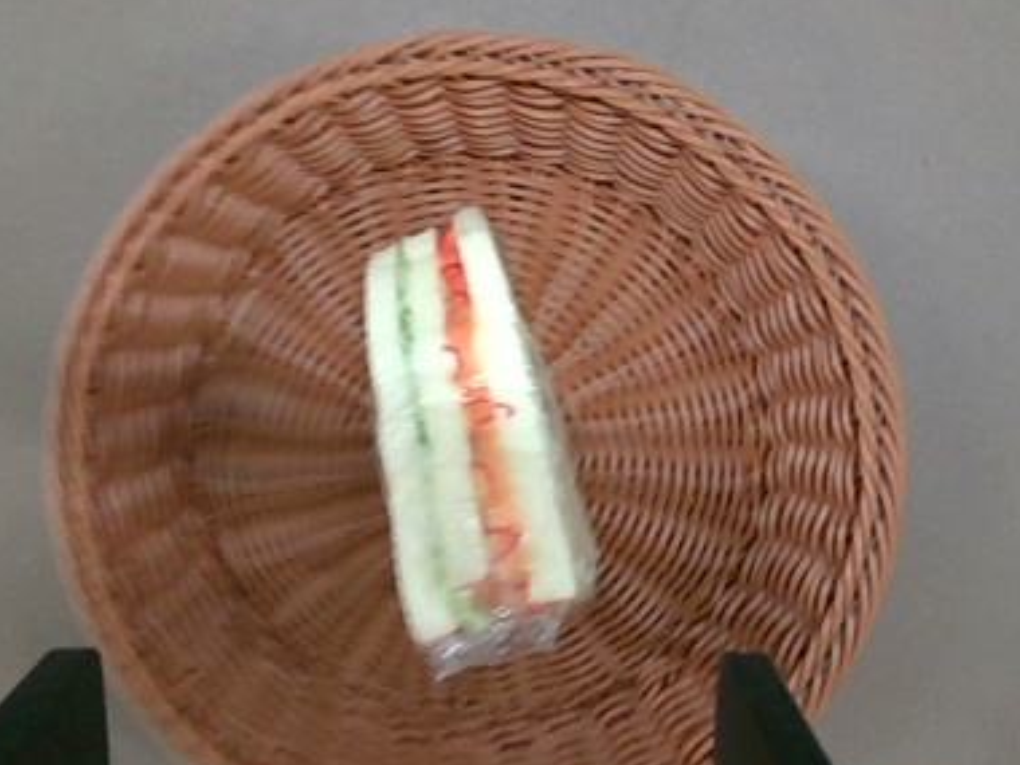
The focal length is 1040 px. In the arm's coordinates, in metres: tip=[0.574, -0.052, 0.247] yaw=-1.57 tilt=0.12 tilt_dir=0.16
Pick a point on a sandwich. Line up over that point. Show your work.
Sandwich: at (473, 454)
Spot straight below the gripper: (459, 499)
Gap right in the image ≈ 0.004 m
Gap up in the image ≈ 0.011 m
Image right, in the arm's axes = (cos(yaw), sin(yaw)) = (cos(-1.57), sin(-1.57)) = (0.001, -1.000)
Image up, in the arm's axes = (-sin(yaw), cos(yaw)) = (1.000, 0.001)
Move = gap right * image right + gap up * image up = 0.004 * (0.001, -1.000) + 0.011 * (1.000, 0.001) = (0.011, -0.004) m
New position = tip + move = (0.574, -0.052) + (0.011, -0.004) = (0.585, -0.056) m
Length of the move = sqrt(0.011^2 + (-0.004)^2) = 0.012 m
Lined up already (within 0.02 m)? 0.012 < 0.02, so yes
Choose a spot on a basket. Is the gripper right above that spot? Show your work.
Basket: at (224, 484)
Spot straight below the gripper: (459, 499)
Gap right in the image ≈ -0.095 m
Gap up in the image ≈ -0.015 m
Image right, in the arm's axes = (cos(yaw), sin(yaw)) = (cos(-1.57), sin(-1.57)) = (0.001, -1.000)
Image up, in the arm's axes = (-sin(yaw), cos(yaw)) = (1.000, 0.001)
Move = gap right * image right + gap up * image up = -0.095 * (0.001, -1.000) + (-0.015) * (1.000, 0.001) = (-0.015, 0.095) m
New position = tip + move = (0.574, -0.052) + (-0.015, 0.095) = (0.559, 0.043) m
Length of the move = sqrt((-0.015)^2 + 0.095^2) = 0.096 m
Lined up (within 0.02 m)? 0.096 >= 0.02, so no
